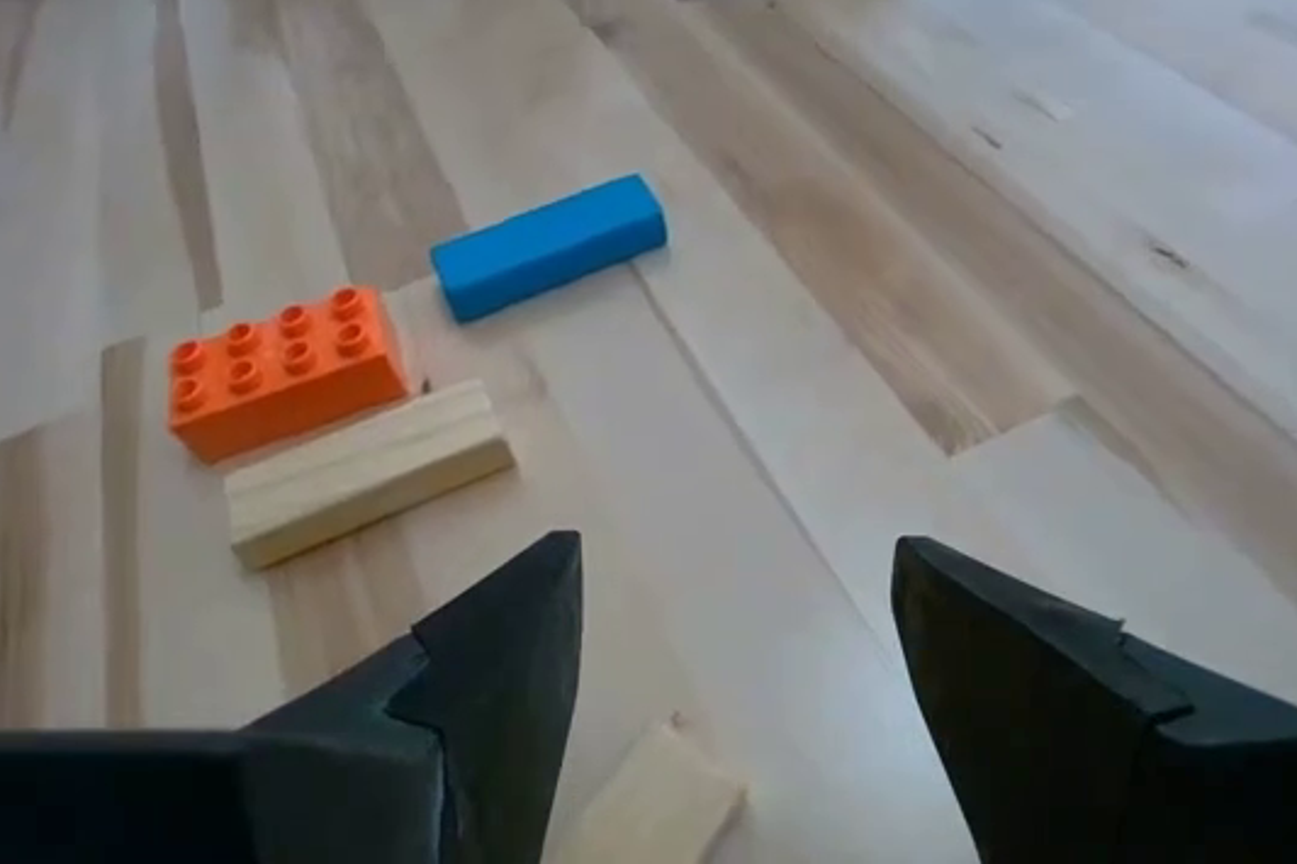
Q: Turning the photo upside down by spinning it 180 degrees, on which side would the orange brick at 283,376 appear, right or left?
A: right
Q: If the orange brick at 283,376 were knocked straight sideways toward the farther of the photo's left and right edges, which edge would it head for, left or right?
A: right
